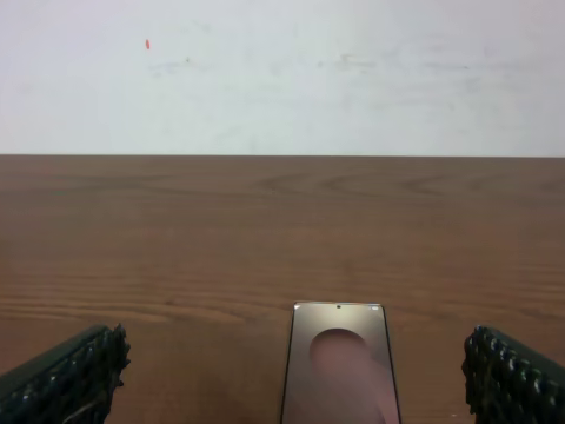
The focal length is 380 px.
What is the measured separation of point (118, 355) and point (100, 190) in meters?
0.46

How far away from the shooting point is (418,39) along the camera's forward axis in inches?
20.71

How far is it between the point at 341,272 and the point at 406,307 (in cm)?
6.9

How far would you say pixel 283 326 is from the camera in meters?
0.31

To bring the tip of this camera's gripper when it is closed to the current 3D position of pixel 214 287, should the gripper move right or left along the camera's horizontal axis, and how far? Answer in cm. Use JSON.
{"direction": "left", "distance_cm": 6.4}

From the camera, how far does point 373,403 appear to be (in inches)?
9.69

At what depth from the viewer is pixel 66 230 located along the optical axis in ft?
1.43

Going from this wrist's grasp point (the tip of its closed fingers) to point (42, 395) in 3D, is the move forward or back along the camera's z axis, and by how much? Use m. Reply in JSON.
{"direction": "back", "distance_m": 0.022}

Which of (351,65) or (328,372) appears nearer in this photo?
(328,372)

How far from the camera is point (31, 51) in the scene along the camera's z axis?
541 mm

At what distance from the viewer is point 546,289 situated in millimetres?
345

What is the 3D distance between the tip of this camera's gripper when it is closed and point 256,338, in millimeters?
220

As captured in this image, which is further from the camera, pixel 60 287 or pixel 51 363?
pixel 60 287

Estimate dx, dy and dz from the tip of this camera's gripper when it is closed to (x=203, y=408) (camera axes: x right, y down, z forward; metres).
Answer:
(-0.055, 0.097, 0.160)

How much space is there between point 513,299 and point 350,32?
395mm

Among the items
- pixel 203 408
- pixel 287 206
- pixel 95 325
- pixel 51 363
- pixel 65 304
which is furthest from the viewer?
pixel 287 206

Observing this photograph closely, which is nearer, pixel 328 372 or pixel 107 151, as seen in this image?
pixel 328 372

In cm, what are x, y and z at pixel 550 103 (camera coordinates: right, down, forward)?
(41.1, -16.7, 56.7)

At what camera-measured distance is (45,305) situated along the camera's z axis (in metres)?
0.34

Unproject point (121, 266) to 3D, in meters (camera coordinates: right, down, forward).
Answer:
(-0.158, 0.054, 0.382)

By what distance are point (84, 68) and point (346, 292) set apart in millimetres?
484

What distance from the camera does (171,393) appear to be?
26.5cm

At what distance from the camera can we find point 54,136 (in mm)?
599

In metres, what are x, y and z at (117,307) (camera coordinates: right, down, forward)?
(-0.142, 0.083, 0.334)

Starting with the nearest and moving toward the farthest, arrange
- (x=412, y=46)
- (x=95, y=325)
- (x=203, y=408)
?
(x=203, y=408), (x=95, y=325), (x=412, y=46)

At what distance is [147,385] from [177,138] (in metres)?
0.41

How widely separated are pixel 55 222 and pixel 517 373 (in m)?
0.48
